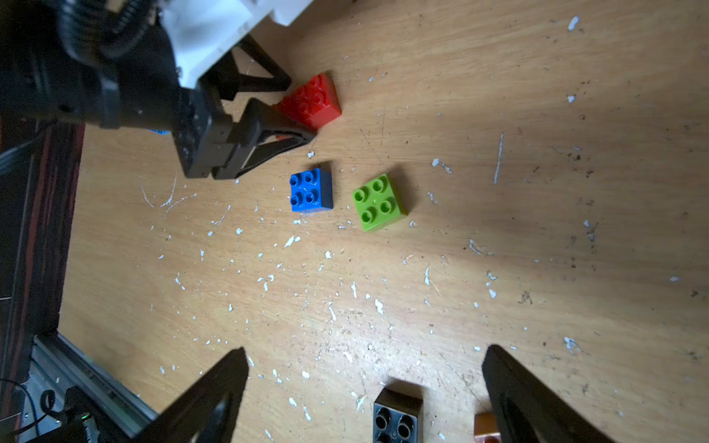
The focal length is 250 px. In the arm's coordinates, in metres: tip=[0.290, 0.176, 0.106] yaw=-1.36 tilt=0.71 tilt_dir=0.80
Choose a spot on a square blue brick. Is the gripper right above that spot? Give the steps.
Square blue brick: at (310, 191)
Going straight down, the gripper lands at: (417, 307)
Error right in the picture ≈ -0.082 m
Error up in the picture ≈ 0.084 m
Picture right, in the arm's axes = (cos(yaw), sin(yaw)) = (cos(-1.36), sin(-1.36)) = (0.209, -0.978)
Picture up, in the arm's axes = (-sin(yaw), cos(yaw)) = (0.978, 0.209)
Move = error right × picture right + error up × picture up = -0.082 × (0.209, -0.978) + 0.084 × (0.978, 0.209) = (0.065, 0.098) m
Target = tip + move = (0.290, 0.176) + (0.065, 0.098) = (0.355, 0.274) m
Length of the move = √(0.065² + 0.098²) = 0.118 m
Lined up (within 0.02 m)? 0.118 ≥ 0.02, so no
